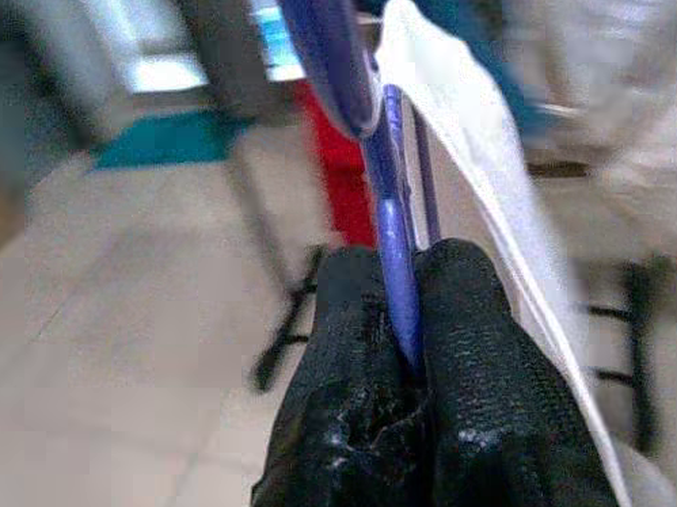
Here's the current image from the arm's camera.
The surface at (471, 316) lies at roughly 6.8 cm from the camera.
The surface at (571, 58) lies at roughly 60.0 cm from the camera.
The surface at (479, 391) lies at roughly 5.9 cm from the camera.
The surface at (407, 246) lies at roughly 7.8 cm from the camera.
